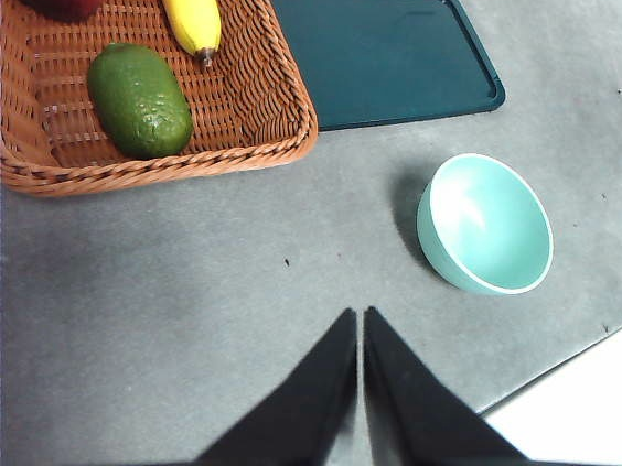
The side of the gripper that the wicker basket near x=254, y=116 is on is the left.
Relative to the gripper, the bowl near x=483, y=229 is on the right.
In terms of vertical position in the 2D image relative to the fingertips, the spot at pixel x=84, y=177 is further up.
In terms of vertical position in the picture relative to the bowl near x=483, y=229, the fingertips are further down.
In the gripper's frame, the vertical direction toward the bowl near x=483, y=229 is down.
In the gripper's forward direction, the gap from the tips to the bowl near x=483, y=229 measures 32.7 centimeters.
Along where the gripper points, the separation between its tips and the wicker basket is 27.6 centimeters.
